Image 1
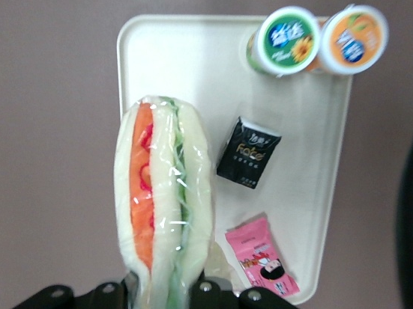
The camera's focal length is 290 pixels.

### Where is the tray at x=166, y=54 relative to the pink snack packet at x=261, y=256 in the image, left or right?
Left

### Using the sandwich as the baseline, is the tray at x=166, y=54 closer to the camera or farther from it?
Farther

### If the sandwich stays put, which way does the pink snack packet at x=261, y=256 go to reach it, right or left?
Left

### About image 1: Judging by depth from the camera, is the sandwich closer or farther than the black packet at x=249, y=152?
Closer

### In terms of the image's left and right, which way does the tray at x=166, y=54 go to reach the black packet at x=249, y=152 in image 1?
Right

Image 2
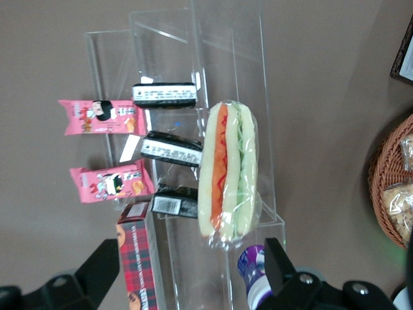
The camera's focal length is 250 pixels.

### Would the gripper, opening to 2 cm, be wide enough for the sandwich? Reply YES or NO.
NO

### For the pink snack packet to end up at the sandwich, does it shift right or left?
Right

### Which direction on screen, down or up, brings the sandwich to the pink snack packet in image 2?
Up

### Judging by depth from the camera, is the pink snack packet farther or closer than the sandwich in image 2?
Farther

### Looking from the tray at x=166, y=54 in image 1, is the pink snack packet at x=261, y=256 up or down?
Down

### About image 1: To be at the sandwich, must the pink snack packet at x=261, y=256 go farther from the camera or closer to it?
Closer

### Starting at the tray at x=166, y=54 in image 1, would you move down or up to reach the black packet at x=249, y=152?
Down

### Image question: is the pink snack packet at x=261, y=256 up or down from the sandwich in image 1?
Down

